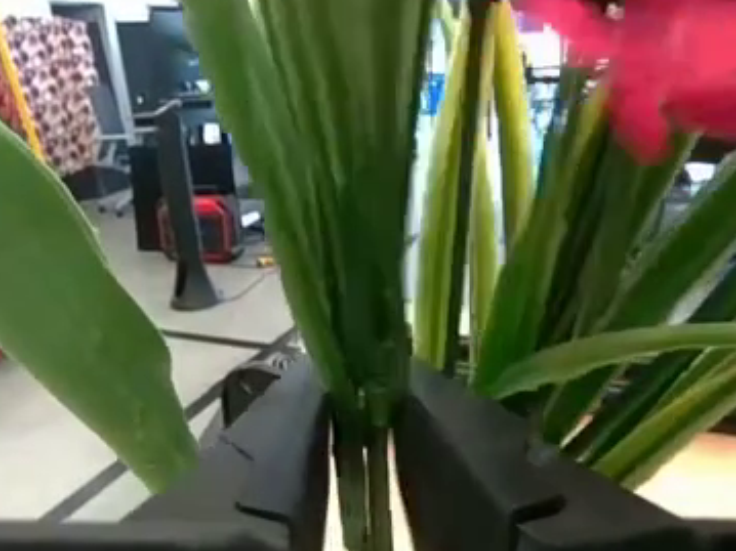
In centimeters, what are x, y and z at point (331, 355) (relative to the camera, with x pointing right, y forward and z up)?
(-0.5, 9.1, -1.1)

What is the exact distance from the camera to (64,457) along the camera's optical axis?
6.301ft

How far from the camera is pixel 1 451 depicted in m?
1.964

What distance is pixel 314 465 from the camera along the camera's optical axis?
0.071 m

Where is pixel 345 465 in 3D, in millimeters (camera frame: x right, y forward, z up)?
(-3, 97, -28)

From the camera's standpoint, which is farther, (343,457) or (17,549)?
(343,457)

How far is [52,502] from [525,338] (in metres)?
1.925

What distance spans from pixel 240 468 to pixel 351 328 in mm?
29

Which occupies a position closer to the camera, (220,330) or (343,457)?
(343,457)

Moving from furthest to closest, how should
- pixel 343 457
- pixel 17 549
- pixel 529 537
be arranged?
pixel 343 457 > pixel 529 537 > pixel 17 549

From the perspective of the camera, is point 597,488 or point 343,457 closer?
point 597,488

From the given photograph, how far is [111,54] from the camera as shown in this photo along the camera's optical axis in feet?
12.846

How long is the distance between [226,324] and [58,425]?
3.373 feet

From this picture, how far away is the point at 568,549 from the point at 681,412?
0.206 ft

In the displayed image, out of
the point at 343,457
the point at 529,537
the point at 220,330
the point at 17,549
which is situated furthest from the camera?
the point at 220,330

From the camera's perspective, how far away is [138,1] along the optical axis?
13.651ft

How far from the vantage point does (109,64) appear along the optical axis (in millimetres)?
3912

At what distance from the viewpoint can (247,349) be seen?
2.730m

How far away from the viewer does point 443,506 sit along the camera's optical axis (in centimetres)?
8.0

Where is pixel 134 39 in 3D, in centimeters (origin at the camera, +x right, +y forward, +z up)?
(-143.5, 394.7, 144.6)

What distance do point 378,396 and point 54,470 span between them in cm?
206.8

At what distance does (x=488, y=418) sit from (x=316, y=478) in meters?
0.022

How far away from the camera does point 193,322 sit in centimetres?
308.9
